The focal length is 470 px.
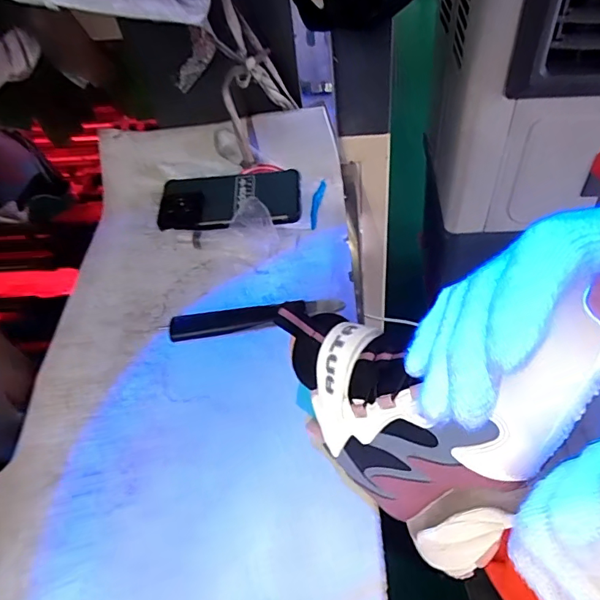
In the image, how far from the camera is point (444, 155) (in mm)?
779

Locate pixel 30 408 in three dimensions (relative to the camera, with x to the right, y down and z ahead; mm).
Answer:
(-232, 94, 437)

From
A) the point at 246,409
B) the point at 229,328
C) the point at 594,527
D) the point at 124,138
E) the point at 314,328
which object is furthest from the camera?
the point at 124,138

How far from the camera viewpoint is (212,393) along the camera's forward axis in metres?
0.432

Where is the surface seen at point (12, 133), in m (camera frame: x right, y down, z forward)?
(-0.340, -0.201, 0.598)

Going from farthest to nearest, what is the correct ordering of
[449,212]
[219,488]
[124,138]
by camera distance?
[449,212] → [124,138] → [219,488]

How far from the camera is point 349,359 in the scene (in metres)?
0.274

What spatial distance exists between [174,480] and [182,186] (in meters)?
0.350

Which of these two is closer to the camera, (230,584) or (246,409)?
(230,584)

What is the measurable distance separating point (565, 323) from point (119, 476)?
356 mm

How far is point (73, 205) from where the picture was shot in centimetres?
67.7

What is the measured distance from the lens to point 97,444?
409 mm

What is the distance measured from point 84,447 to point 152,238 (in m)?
0.239

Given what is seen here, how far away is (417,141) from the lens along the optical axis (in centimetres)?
75.2

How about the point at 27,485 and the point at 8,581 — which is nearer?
the point at 8,581

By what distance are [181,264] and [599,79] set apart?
0.608m

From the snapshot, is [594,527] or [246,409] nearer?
[594,527]

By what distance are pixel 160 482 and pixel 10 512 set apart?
108 mm

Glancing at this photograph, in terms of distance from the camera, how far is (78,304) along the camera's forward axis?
50.7cm

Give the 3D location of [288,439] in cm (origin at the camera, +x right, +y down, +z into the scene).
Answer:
(-0.7, 11.6, 39.4)

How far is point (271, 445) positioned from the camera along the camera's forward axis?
0.394 m

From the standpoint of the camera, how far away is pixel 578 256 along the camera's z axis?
0.514 ft

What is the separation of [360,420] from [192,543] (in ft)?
0.592
